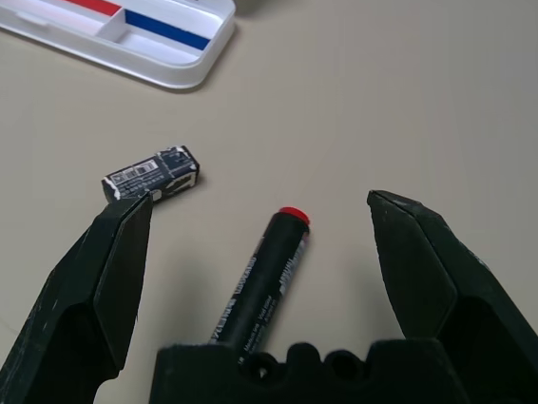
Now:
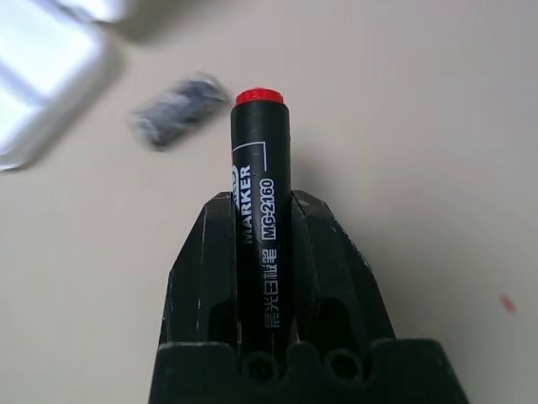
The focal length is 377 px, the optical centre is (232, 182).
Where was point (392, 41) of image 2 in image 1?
[352, 132]
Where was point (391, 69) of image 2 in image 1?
[355, 155]
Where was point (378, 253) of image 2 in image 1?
[368, 333]
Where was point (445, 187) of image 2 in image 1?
hidden
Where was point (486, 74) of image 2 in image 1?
[436, 164]
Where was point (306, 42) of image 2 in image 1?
[276, 127]
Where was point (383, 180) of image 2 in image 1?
[362, 255]
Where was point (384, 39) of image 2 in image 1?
[345, 130]
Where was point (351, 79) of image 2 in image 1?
[320, 161]
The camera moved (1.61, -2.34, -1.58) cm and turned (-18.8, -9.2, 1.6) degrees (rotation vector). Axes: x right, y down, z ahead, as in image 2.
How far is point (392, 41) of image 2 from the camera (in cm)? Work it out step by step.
In image 1: (352, 132)
Lens distortion: small
Corrected for the turn = (352, 132) rotated by (18.8, 9.2, -1.6) degrees = (438, -19)
Disparity in y = -19 − 41 = -60 px
Pixels from centre = -19 − 182 = -201 px
Depth = (focal length × move down − pixels from centre × move ahead) ÷ disparity = (377 × (-2.34) − (-201) × (-1.58)) ÷ (-60) = (-882.18 − 317.58) ÷ (-60) = -1199.76 ÷ (-60) = 20.0 cm
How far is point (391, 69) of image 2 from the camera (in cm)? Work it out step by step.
In image 1: (355, 155)
Lens distortion: small
Corrected for the turn = (355, 155) rotated by (18.8, 9.2, -1.6) degrees = (439, 10)
Disparity in y = 10 − 69 = -59 px
Pixels from centre = 10 − 182 = -172 px
Depth = (focal length × move down − pixels from centre × move ahead) ÷ disparity = (377 × (-2.34) − (-172) × (-1.58)) ÷ (-59) = (-882.18 − 271.76) ÷ (-59) = -1153.94 ÷ (-59) = 19.6 cm
